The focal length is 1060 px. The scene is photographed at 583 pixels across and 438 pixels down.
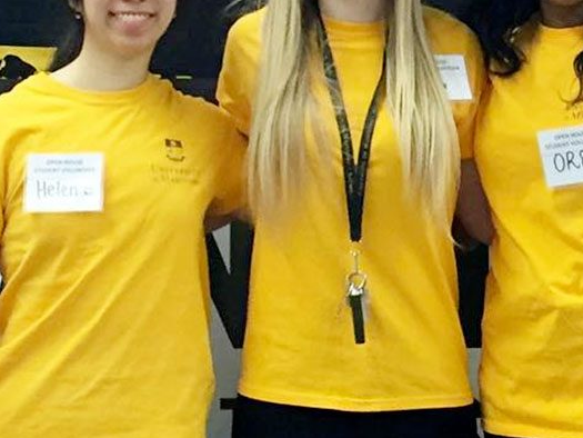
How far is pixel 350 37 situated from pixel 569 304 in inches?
18.9

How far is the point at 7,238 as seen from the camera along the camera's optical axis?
1435mm

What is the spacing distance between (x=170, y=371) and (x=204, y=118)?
1.23 ft

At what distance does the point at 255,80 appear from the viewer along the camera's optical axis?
154cm

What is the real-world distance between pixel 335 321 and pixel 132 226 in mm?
300

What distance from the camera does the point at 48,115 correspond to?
4.73 feet

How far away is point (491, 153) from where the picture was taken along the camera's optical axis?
1486 millimetres

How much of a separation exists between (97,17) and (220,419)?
0.89 m

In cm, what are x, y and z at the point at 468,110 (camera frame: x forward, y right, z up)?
(153, 26, 16)

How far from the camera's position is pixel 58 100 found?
1457 millimetres

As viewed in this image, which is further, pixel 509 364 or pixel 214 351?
pixel 214 351

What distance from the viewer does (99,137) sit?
4.68 ft

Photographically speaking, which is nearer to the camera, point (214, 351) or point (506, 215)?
point (506, 215)

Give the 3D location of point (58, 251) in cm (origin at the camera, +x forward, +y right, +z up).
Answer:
(141, -31, -4)

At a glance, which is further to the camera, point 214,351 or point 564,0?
point 214,351

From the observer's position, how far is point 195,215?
146cm

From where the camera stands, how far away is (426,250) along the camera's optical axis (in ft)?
4.79

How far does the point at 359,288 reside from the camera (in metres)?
1.42

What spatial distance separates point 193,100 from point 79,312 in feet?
1.21

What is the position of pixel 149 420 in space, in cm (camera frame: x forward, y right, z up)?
(140, -19, -27)

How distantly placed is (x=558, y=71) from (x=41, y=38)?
128 cm
